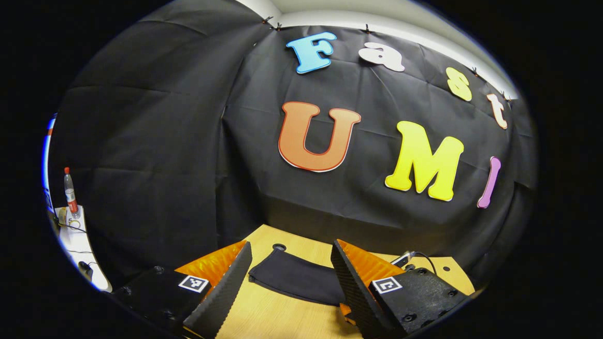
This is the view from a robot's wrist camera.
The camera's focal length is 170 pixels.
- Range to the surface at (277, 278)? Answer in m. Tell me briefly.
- About 0.371 metres.
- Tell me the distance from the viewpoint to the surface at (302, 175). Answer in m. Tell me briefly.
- 0.617 metres, roughly.
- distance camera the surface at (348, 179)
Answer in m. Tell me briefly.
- The camera is 0.576 metres from the surface at (348, 179).
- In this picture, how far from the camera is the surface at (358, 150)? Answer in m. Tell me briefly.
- Maybe 0.568 metres.
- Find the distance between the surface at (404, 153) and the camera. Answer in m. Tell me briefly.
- Somewhere near 0.524 metres.
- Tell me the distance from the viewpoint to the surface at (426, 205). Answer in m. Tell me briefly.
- Estimated at 0.503 metres.
